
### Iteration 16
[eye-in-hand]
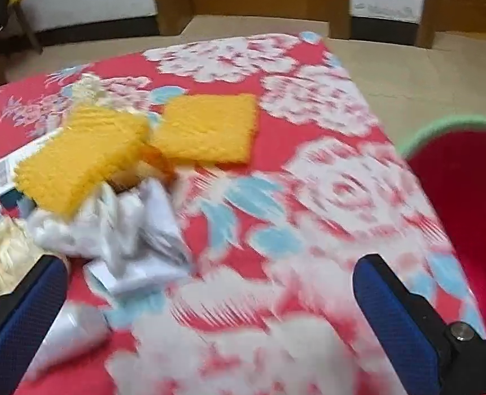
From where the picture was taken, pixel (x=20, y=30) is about 1.704m away.
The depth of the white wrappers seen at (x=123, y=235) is 0.183m.

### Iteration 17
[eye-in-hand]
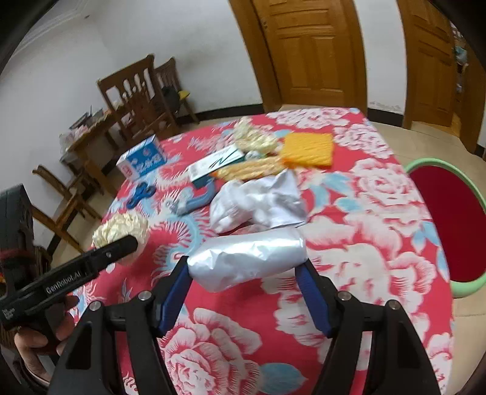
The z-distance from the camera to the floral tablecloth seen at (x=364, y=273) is 0.138m.
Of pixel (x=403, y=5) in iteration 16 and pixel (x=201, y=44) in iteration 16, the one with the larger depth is pixel (x=403, y=5) in iteration 16.
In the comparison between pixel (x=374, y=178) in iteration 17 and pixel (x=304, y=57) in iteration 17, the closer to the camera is pixel (x=374, y=178) in iteration 17.
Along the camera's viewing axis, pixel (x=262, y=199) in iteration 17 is 0.184m out.
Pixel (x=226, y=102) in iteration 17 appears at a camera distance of 1.759m.
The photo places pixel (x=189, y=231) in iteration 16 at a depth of 0.222m.
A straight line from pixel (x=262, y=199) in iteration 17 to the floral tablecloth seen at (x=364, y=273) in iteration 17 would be 0.124m long.
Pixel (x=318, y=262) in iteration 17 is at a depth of 0.161m.
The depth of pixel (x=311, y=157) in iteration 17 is 0.231m.
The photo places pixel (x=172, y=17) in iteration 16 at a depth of 1.646m.
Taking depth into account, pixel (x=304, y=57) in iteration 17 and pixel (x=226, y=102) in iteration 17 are 0.954m apart.
